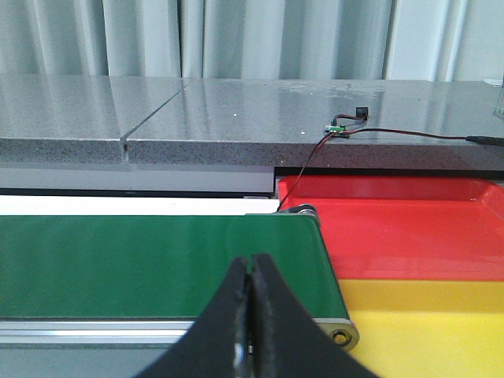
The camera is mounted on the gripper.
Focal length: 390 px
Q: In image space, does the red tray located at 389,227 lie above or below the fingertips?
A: above
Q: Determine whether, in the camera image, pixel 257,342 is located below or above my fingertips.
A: below
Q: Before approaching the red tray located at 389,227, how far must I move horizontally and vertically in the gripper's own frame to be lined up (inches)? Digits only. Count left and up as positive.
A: (-7.1, -6.8)
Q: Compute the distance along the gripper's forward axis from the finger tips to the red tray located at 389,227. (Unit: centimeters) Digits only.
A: 36.8
